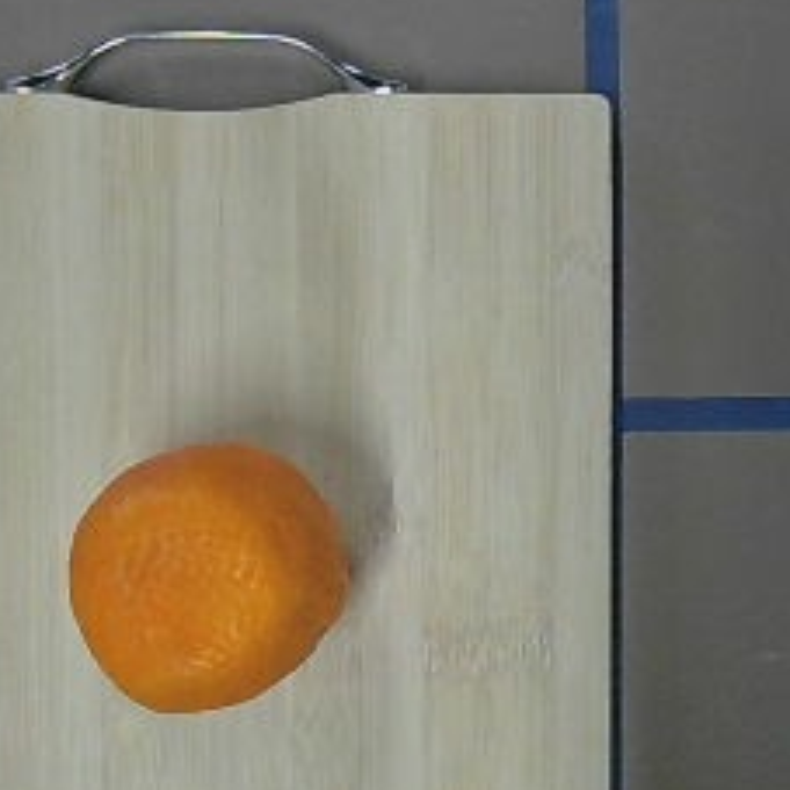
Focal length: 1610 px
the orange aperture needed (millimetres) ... 74
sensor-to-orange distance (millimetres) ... 419
